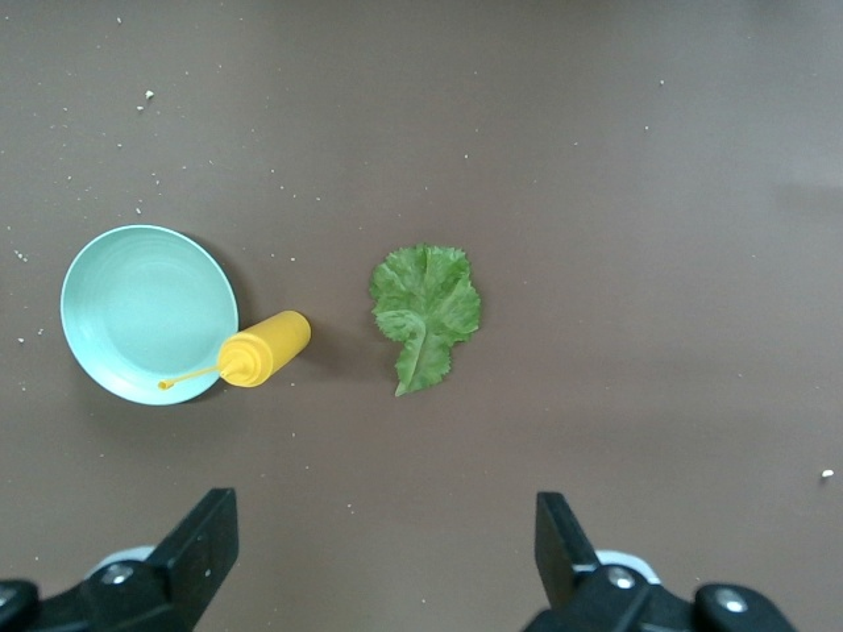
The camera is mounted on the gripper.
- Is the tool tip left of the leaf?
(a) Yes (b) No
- a
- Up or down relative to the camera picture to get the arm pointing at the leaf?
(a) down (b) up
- b
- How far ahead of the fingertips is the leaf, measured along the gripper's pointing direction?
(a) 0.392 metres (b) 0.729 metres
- a
